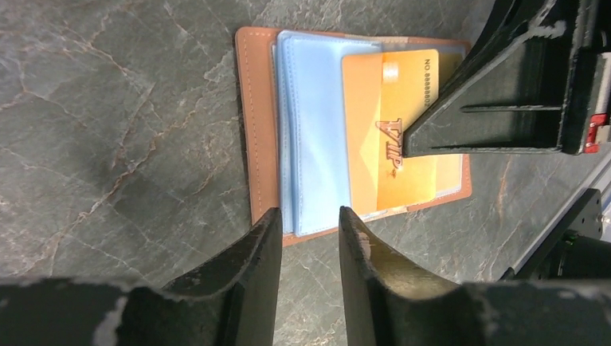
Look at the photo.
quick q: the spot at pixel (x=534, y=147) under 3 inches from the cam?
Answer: No.
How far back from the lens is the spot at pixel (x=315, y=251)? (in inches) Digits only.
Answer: 7.4
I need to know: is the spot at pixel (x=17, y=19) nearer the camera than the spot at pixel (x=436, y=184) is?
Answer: Yes.
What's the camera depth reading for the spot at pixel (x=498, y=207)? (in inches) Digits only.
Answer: 11.2
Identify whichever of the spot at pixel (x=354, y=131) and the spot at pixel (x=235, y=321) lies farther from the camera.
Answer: spot at pixel (x=354, y=131)
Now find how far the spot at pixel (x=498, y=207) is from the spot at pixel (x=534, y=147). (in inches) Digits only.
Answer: 4.7
